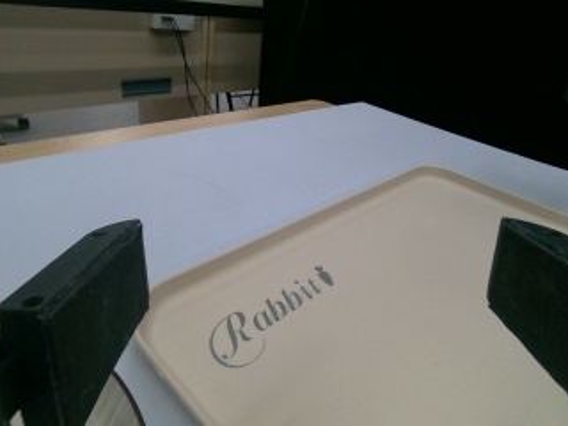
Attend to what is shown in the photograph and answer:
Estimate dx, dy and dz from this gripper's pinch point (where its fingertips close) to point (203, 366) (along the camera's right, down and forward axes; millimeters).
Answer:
(-46, 67, 73)

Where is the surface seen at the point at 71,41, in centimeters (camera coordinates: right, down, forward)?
(-66.8, -53.9, 118.9)

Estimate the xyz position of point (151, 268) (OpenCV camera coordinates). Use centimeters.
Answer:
(-8.5, 3.6, 24.5)

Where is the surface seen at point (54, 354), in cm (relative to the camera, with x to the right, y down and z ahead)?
(-3.6, 2.2, 5.8)

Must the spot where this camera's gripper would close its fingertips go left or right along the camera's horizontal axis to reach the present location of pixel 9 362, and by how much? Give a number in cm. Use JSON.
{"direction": "left", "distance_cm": 4.8}

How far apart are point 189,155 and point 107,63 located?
1.119 m

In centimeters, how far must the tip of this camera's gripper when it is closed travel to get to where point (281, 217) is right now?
21.0

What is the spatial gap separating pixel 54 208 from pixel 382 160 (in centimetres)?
35.3

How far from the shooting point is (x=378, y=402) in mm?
184

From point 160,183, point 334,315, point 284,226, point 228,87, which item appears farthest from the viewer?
point 228,87

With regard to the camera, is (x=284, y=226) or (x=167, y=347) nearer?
(x=167, y=347)

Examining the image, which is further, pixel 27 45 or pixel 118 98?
pixel 118 98

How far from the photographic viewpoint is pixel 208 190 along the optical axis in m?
0.344

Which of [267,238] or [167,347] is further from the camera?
[267,238]

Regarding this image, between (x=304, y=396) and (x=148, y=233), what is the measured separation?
16.2cm

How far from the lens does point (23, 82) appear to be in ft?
3.781

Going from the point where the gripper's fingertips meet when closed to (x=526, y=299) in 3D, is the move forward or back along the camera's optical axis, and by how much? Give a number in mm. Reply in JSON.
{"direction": "back", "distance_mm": 31}

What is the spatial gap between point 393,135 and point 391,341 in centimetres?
40.4

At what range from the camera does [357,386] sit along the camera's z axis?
0.190 m

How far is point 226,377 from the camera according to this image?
183mm

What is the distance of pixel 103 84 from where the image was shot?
4.345ft

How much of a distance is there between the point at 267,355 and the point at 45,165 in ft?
0.907

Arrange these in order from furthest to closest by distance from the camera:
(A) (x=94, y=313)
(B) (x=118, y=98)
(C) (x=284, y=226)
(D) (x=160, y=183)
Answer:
(B) (x=118, y=98), (D) (x=160, y=183), (C) (x=284, y=226), (A) (x=94, y=313)

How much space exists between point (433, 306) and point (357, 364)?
0.259 ft

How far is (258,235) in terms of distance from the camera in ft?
0.966

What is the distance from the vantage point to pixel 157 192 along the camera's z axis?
0.329 m

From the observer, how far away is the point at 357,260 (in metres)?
0.282
